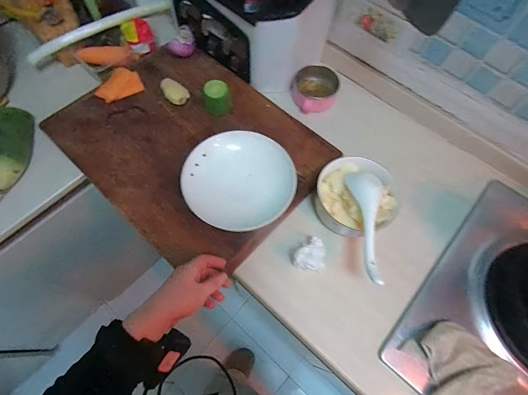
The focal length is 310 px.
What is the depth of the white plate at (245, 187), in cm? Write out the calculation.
Opposite edges: (179, 181), (297, 181)
Real size parallel to the image plane: about 21.2 cm
Size in pixels = 297 - 179 = 118 px
Depth = focal length * real size / size in pixels = 310 * 21.2 / 118 = 55.7 cm
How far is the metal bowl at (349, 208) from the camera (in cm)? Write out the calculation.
Opposite edges: (313, 203), (398, 203)
Real size parallel to the image plane: about 15.9 cm
Size in pixels = 398 - 313 = 85 px
Depth = focal length * real size / size in pixels = 310 * 15.9 / 85 = 58.0 cm
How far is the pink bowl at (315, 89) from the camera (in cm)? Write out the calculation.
Opposite edges: (290, 88), (339, 88)
Real size parallel to the image plane: about 11.2 cm
Size in pixels = 339 - 290 = 49 px
Depth = focal length * real size / size in pixels = 310 * 11.2 / 49 = 70.9 cm
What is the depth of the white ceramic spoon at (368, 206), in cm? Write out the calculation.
Opposite edges: (355, 171), (383, 285)
Real size parallel to the image plane: about 20.0 cm
Size in pixels = sqrt((383 - 355)^2 + (285 - 171)^2) = 117 px
Depth = focal length * real size / size in pixels = 310 * 20.0 / 117 = 53.0 cm
